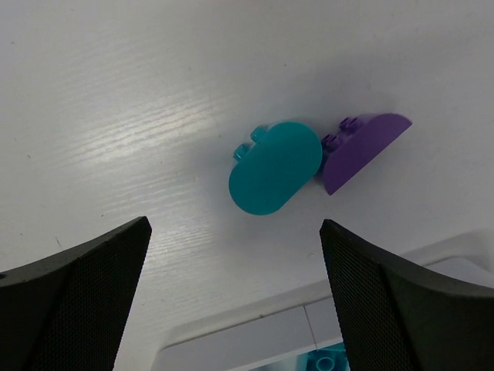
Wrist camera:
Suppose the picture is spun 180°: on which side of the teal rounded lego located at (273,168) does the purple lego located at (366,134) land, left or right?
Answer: left
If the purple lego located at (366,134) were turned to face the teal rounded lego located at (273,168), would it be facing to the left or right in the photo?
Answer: left
